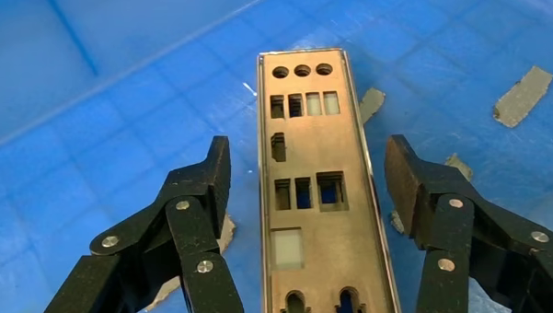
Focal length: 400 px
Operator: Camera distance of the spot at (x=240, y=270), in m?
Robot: Somewhere near 0.164 m.
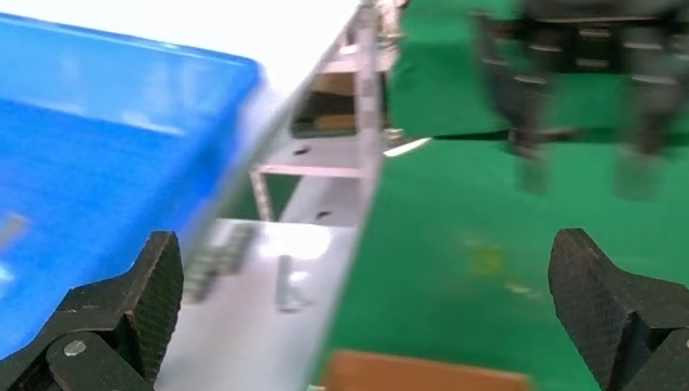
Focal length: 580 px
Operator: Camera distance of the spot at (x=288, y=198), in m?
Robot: Somewhere near 2.105 m.
